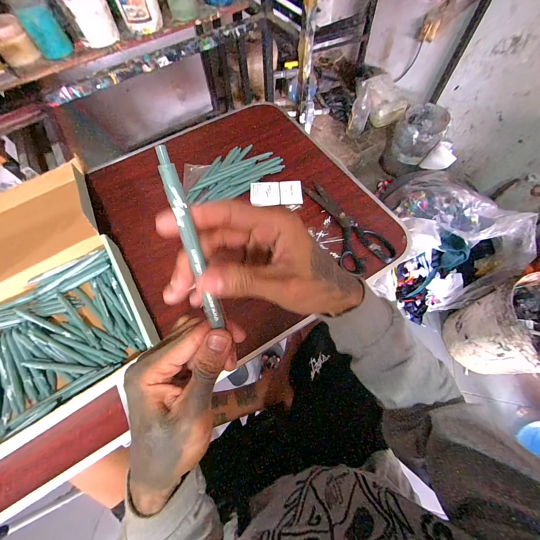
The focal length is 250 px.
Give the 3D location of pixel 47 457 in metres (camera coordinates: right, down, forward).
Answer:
(-0.350, 0.295, 0.392)

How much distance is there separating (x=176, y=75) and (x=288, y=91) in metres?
0.67

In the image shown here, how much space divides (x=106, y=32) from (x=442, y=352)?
1.53m

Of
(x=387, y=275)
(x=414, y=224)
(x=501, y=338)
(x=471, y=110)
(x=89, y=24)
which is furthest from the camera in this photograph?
(x=471, y=110)

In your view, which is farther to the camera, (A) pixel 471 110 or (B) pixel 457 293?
(A) pixel 471 110

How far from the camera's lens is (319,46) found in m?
1.53

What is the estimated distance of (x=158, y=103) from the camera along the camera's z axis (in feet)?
4.83

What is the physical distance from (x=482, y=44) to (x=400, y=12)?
414 millimetres

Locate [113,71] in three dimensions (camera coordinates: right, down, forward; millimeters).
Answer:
(-417, -531, 665)

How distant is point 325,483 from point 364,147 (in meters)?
1.52

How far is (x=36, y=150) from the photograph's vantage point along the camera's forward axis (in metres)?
0.69

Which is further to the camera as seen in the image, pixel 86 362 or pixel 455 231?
pixel 455 231

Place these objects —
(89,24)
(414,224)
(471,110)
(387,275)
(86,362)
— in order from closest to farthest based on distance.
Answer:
(86,362), (89,24), (414,224), (387,275), (471,110)

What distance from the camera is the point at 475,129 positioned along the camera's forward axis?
49.47 inches

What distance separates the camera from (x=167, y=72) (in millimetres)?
1417

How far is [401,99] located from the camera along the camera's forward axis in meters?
1.30

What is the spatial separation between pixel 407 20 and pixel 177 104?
1253 mm

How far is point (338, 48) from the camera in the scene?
1.42 metres

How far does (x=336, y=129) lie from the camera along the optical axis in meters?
1.42

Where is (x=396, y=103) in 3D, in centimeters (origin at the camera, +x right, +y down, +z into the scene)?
(67.3, -89.0, 132.9)

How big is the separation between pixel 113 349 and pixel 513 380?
3.779 feet

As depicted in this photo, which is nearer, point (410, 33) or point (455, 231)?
point (455, 231)

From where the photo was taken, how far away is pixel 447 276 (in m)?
0.94
